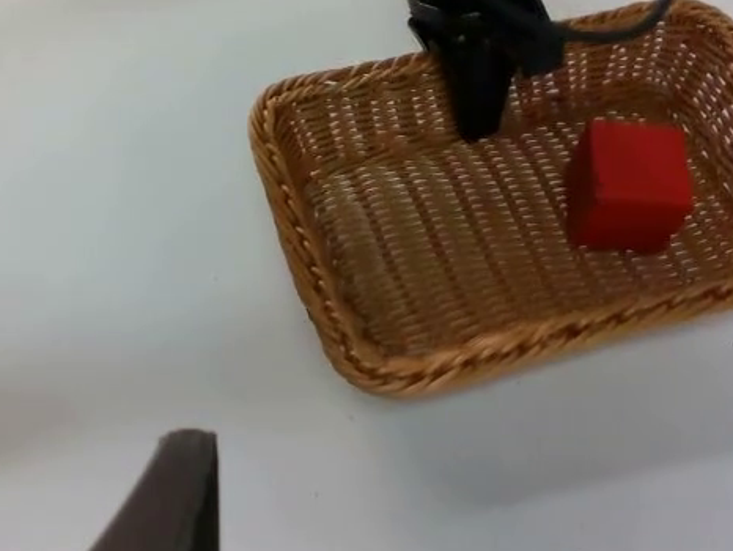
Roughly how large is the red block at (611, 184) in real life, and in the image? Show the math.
Physical size ~ 7.0 cm
Opposite edges: (565, 182), (692, 190)
Size in pixels = sqrt((692 - 565)**2 + (190 - 182)**2) = 127 px
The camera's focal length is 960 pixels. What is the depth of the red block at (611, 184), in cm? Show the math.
Distance = focal length * physical size / size in pixels = 960 * 7.0 / 127 = 52.9 cm
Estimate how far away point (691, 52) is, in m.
0.60
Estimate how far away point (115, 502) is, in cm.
48.0
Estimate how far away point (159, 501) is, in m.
0.10
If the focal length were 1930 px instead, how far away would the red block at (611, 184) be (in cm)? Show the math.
Distance = focal length * physical size / size in pixels = 1930 * 7.0 / 127 = 106.4 cm
